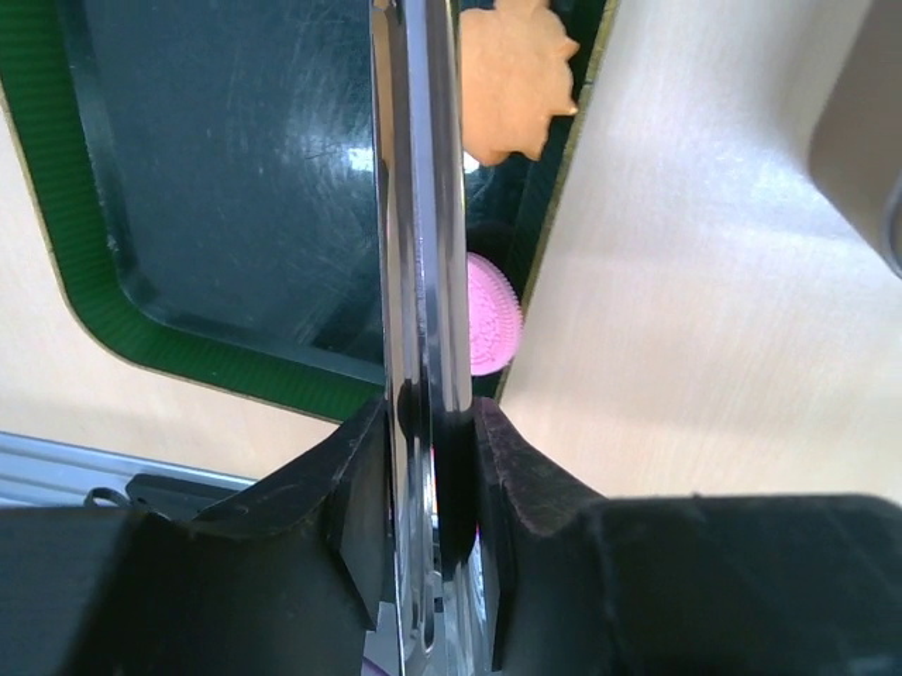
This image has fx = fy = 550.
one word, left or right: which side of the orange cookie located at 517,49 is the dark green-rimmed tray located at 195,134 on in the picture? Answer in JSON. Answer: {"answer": "left"}
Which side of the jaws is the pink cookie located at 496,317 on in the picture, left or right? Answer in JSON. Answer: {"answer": "right"}
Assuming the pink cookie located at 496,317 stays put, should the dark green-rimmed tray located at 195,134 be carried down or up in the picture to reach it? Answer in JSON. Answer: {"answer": "down"}
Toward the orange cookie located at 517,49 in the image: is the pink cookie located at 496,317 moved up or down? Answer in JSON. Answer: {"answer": "up"}
